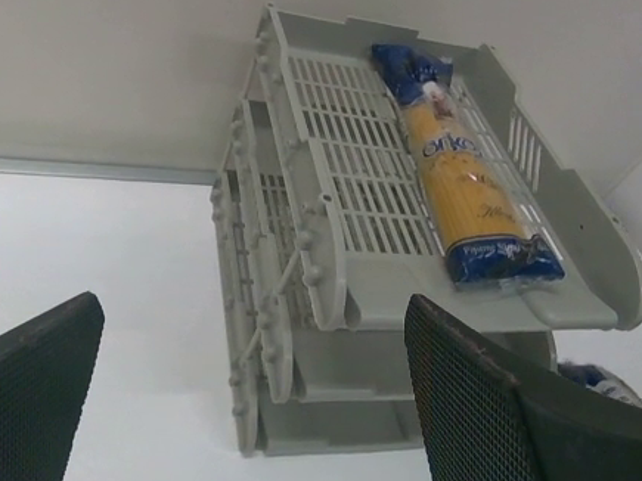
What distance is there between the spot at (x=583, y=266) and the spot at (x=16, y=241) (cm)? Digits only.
52.3
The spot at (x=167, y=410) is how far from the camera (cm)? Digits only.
50.4
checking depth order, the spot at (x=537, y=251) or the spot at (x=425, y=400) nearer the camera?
spot at (x=425, y=400)
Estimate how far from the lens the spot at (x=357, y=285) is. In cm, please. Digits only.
37.0
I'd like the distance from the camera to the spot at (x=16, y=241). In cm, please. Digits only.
56.5
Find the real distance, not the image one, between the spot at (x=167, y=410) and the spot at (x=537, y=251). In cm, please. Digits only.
33.2
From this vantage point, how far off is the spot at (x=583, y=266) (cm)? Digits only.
46.8
